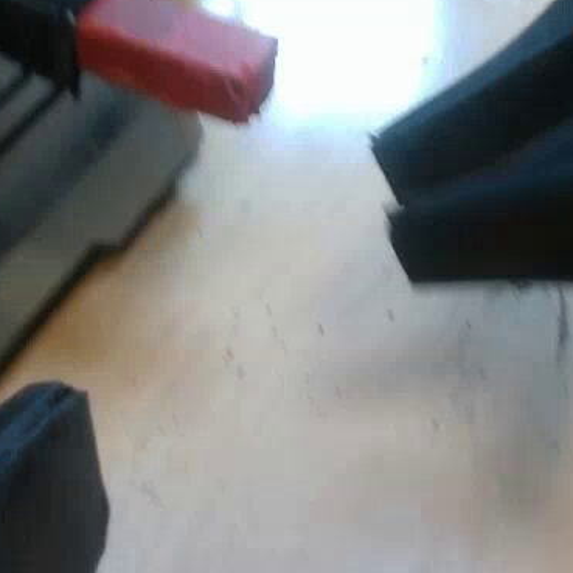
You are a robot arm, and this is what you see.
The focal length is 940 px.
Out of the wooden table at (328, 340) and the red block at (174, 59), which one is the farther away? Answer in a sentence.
In terms of distance to the camera, between the wooden table at (328, 340) and the red block at (174, 59) the larger belongs to the wooden table.
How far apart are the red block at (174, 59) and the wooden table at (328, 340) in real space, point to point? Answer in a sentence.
From the red block at (174, 59) to the wooden table at (328, 340) it is 161 mm.
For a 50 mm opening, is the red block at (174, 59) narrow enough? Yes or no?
yes
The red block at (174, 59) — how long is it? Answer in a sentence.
The longest visible dimension of the red block at (174, 59) is 49 mm.
